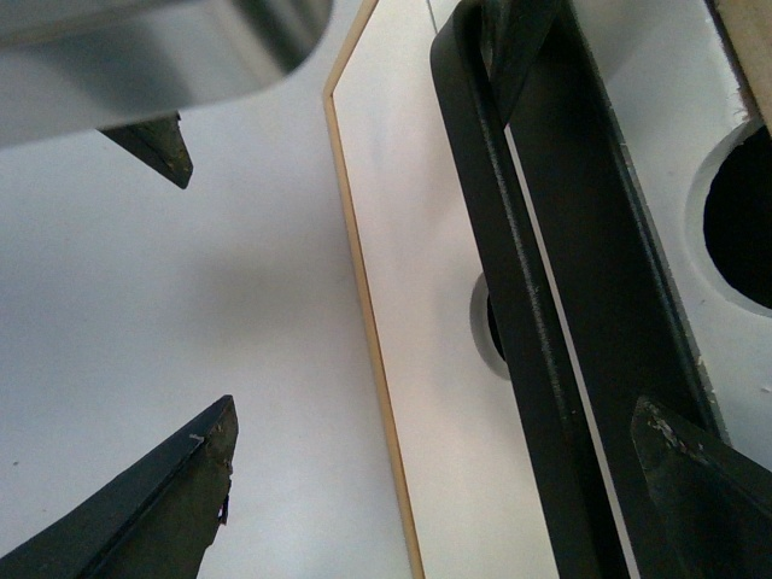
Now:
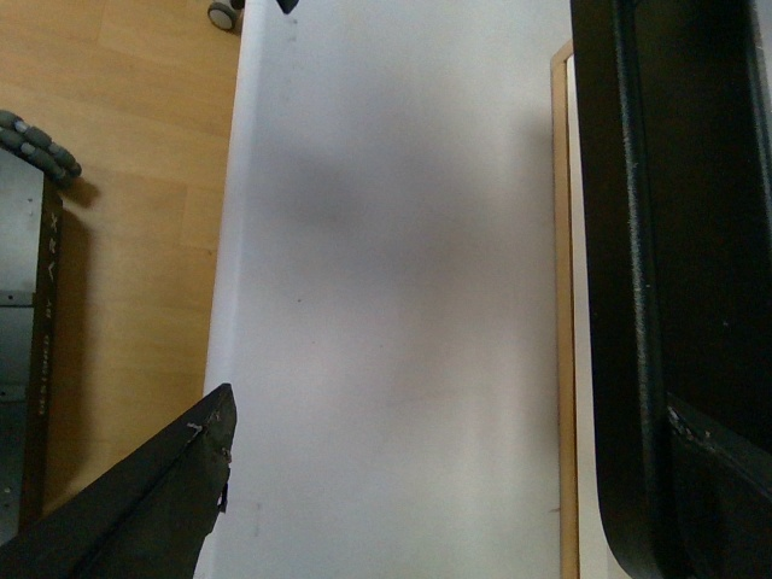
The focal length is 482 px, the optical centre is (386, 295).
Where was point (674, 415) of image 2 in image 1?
on the gripper
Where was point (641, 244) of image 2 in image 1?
moved
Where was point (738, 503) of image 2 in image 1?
on the gripper
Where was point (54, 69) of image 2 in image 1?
out of view
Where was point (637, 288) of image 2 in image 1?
moved
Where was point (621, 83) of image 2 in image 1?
moved
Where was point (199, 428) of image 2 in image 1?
on the gripper
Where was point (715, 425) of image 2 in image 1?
on the gripper
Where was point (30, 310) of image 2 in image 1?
out of view
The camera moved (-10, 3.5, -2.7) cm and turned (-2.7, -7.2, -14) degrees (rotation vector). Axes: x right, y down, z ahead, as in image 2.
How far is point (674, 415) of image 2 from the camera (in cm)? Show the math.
Match in image 1: it moves with the camera, so can't triangulate
Depth by eye ≈ 8.8 cm
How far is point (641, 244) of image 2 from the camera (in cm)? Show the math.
Match in image 1: it moved, so can't triangulate
Depth by eye ≈ 9.3 cm
